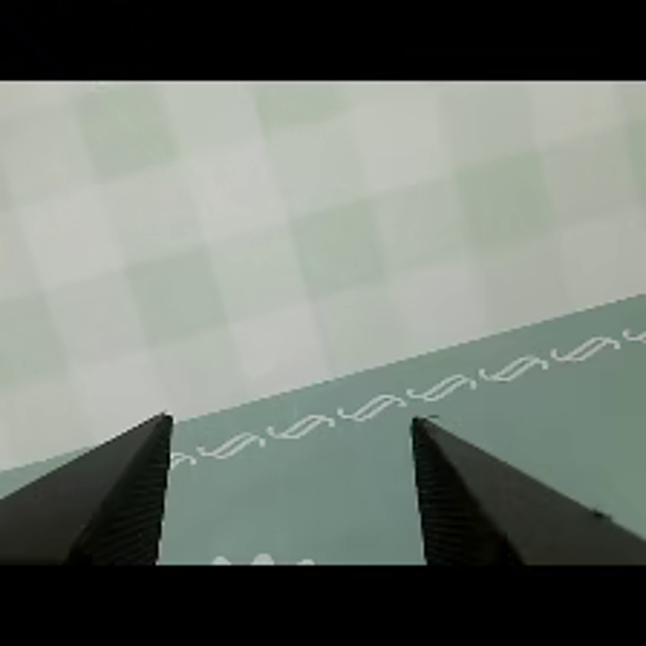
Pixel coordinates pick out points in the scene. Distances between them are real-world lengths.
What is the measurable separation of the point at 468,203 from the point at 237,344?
12.4 cm

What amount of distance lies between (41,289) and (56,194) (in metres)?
0.044

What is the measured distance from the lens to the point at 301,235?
318mm

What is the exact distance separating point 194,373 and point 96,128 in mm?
119

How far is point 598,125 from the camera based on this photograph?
0.311m

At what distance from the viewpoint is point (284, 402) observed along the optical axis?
1.082 feet

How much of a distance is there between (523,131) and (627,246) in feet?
0.237

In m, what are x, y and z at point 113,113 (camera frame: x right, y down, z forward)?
(-0.083, -0.098, 0.309)

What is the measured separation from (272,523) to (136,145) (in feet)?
0.621

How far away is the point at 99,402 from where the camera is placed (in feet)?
1.079

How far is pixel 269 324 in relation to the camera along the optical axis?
0.324 meters

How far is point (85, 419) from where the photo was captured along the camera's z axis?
0.330 metres

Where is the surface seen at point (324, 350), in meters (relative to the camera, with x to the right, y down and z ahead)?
(0.011, 0.008, 0.326)

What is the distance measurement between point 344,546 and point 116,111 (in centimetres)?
23.1

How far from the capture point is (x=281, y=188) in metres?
0.314

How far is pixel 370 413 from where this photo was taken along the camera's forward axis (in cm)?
33.1

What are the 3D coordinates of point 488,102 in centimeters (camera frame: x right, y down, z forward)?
(8.4, -10.4, 30.9)

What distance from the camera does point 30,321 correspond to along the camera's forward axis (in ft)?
1.058
